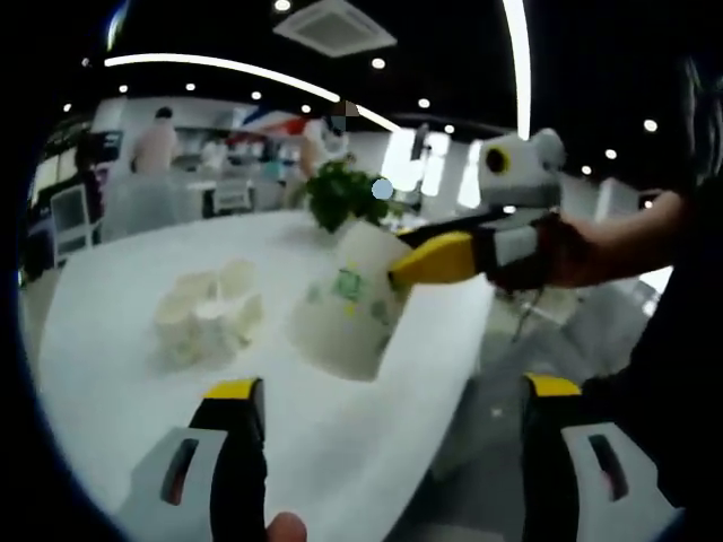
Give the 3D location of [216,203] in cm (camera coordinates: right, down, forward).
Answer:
(-199.1, -85.9, 218.4)

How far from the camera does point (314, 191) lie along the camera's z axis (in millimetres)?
798

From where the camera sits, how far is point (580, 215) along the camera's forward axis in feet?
11.200

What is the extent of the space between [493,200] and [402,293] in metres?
0.131

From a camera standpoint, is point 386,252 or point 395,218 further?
point 395,218

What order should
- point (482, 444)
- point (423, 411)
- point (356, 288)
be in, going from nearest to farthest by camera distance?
point (356, 288)
point (482, 444)
point (423, 411)

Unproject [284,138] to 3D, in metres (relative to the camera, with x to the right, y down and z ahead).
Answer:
(-2.370, -3.194, 4.479)

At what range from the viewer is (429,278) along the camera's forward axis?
0.131 m

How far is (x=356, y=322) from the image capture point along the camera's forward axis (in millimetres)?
129

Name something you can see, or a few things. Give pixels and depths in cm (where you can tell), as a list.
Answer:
- white paper cup (348,311): 12.8 cm
- white tabletop (136,395)
- green plant (345,194): 74.3 cm

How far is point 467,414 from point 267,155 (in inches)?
196.78

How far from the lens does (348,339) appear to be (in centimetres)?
12.8

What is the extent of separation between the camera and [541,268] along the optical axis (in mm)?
191

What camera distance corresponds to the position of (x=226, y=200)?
7.466 ft

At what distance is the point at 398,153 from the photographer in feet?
16.964

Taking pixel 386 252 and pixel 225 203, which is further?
pixel 225 203

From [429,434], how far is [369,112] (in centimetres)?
569.0

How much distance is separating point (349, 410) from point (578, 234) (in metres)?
0.318
